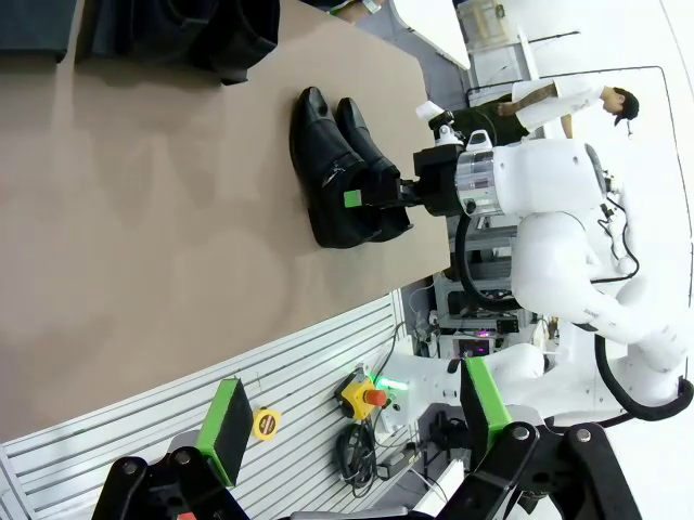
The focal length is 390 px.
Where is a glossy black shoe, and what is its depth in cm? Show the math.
Position in the image: (329, 168)
Edges: (299, 176), (360, 158)
Size in pixels = √((360 − 299)² + (176 − 158)²) = 64 px
True size ≈ 10.2 cm
Distance = focal length × true size / size in pixels = 390 × 10.2 / 64 = 62.2 cm
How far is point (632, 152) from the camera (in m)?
2.926
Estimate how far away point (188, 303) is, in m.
0.455
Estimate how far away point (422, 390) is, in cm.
91.7
